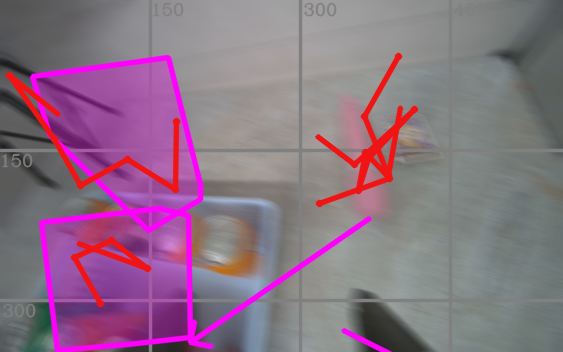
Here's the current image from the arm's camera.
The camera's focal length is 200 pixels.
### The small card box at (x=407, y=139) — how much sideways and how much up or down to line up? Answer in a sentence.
In its own frame, the gripper should go toward the small card box at (x=407, y=139) by 22.1cm right and 0.5cm up.

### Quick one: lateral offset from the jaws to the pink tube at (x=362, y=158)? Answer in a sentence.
The left/right gap between the gripper fingers and the pink tube at (x=362, y=158) measures 13.8cm right.

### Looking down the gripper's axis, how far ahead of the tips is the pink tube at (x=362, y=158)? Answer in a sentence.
Looking down the gripper's axis, the fingertips are behind the pink tube at (x=362, y=158) by 23.5cm.

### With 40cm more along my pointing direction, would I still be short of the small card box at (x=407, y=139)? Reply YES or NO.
NO

